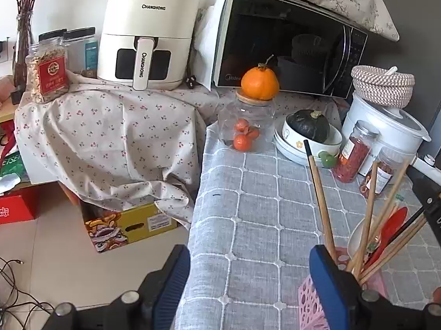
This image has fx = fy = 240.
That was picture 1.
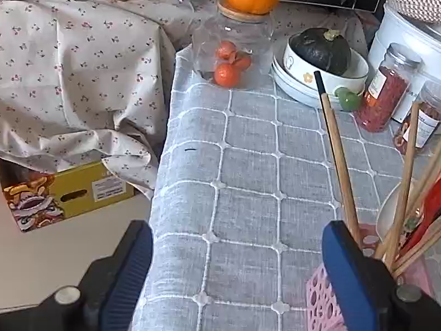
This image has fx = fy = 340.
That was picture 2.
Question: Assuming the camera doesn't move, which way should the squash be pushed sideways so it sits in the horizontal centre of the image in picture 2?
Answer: left

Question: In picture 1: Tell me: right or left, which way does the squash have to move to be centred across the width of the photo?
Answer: left

